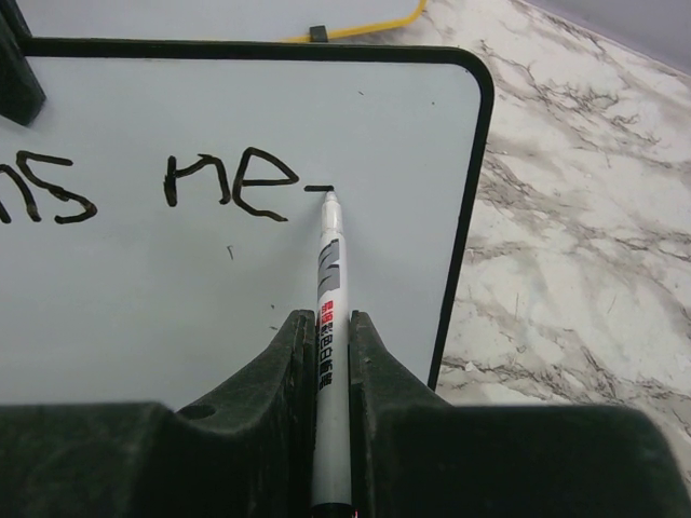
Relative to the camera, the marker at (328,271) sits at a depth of 15.5 centimetres.
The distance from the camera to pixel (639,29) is 49.1 centimetres.
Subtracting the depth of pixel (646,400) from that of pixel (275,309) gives -11.8 centimetres.
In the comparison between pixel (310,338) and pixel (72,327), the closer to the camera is pixel (310,338).
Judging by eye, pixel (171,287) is 20.7 centimetres from the camera.
